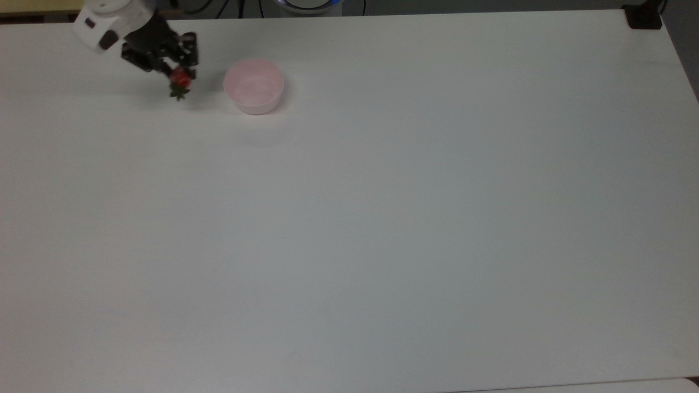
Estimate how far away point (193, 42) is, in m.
0.832
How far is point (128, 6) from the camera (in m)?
0.705
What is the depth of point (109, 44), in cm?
73.1
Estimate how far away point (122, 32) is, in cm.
73.2
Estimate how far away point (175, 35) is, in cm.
82.6
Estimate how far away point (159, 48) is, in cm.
83.2
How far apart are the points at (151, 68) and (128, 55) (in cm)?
5.0
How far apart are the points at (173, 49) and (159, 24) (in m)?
0.065
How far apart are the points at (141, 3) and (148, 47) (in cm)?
8.5
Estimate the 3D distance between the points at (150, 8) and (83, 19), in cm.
9.7
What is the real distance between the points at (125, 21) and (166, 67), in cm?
18.5
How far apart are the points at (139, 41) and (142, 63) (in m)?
0.099
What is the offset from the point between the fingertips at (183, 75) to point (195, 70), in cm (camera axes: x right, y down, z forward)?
3.0, -0.5, -1.8
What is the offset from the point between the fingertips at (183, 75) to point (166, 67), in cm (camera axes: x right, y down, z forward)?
-2.2, -0.7, -2.7
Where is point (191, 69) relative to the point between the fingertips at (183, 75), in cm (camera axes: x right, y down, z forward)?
2.5, -0.5, -2.6
